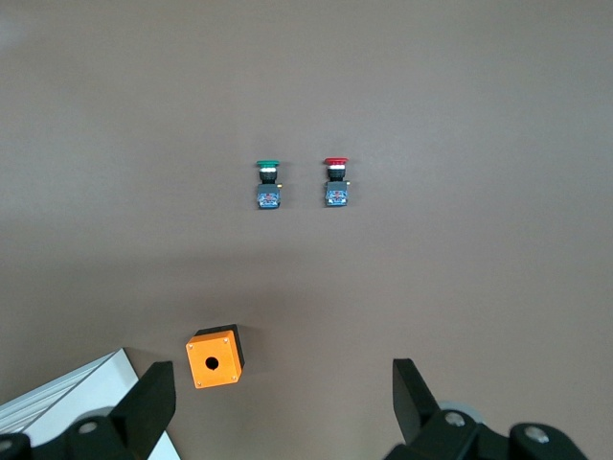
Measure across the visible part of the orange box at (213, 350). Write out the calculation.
True span ≈ 9.4 cm
Endpoints: (209, 329), (221, 384)
Span in pixels = sqrt((221 - 209)^2 + (384 - 329)^2) = 56 px
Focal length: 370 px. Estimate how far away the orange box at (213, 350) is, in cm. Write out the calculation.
Distance = focal length * true span / span in pixels = 370 * 9.4 / 56 = 62.1 cm
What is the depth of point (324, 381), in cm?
66.6
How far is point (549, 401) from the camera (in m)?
0.66
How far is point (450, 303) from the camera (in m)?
0.65
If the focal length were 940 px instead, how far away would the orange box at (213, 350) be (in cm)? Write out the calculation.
Distance = focal length * true span / span in pixels = 940 * 9.4 / 56 = 157.8 cm
